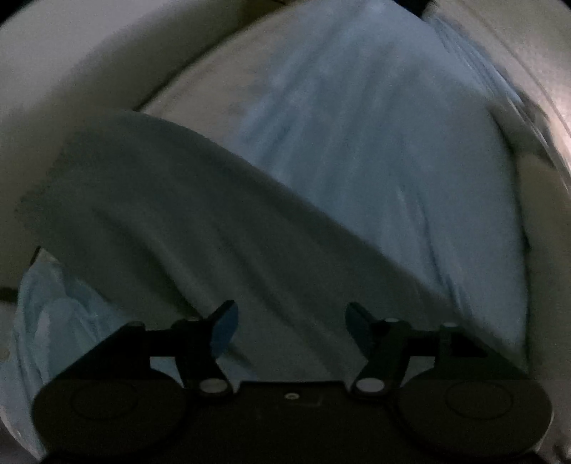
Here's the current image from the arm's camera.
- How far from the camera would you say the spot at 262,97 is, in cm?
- around 35.6 cm
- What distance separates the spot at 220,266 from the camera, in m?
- around 0.272 m
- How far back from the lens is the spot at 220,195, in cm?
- around 28.5 cm
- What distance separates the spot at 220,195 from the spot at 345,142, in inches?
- around 8.2 in
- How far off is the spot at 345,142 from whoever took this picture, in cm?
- around 37.5 cm
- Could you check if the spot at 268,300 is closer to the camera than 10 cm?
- nope
